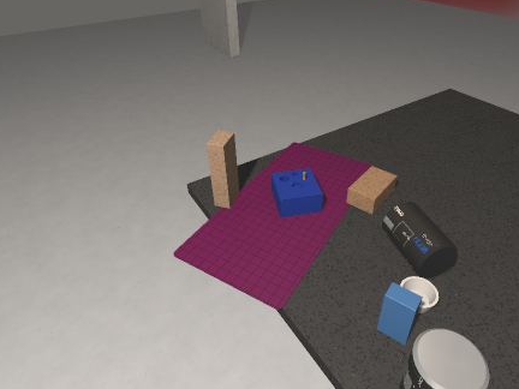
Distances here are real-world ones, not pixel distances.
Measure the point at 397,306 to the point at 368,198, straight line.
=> 25.9cm
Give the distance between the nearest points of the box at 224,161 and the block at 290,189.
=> 6.7cm
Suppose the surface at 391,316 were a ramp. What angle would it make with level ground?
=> 90 deg
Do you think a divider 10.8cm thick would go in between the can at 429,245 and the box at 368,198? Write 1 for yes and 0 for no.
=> 0
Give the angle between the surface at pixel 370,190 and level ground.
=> 1 deg
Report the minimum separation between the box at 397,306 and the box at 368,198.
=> 21.9cm
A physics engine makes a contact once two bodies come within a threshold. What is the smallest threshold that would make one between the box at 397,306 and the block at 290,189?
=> 23.8cm
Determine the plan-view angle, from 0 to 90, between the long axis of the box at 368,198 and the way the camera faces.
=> 43 deg
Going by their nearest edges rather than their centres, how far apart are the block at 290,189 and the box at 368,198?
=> 5.6cm
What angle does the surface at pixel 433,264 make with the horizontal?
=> 90 deg
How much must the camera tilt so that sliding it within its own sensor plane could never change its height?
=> 51 deg
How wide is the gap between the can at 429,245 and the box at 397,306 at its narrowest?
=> 8.2cm
